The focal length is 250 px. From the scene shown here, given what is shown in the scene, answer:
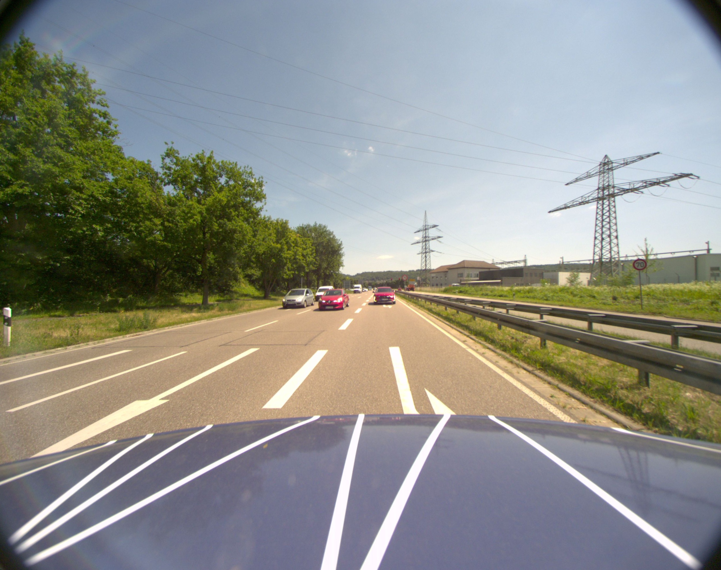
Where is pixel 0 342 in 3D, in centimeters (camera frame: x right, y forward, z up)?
(-1062, 745, -159)

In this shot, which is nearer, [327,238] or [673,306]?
[673,306]

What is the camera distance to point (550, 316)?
8.74 meters

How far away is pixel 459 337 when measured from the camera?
7.83 metres

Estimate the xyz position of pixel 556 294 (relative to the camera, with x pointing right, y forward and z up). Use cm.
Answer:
(2009, 2618, -63)

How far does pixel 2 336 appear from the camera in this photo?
770 cm

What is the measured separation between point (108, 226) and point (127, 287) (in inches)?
450

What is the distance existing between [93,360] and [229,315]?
9264 millimetres

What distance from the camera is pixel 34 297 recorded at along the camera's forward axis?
13816 mm

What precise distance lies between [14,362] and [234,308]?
10.4 metres

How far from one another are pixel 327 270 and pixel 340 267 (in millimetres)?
9752

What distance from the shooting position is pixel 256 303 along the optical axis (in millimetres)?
23597

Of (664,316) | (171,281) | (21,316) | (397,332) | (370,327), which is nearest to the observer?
(397,332)

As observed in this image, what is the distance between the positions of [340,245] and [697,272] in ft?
138

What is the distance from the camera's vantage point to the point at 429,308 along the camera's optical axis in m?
15.8

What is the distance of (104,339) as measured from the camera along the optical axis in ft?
28.3

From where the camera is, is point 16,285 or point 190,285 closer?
point 16,285

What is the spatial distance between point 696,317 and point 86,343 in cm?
2623

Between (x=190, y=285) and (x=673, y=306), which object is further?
(x=190, y=285)

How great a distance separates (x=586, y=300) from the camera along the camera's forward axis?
21543 millimetres

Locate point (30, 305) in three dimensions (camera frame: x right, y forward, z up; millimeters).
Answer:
(-17917, 13681, -928)

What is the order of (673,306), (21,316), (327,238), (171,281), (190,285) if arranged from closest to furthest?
(21,316) → (673,306) → (171,281) → (190,285) → (327,238)

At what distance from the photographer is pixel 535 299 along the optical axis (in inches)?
1078
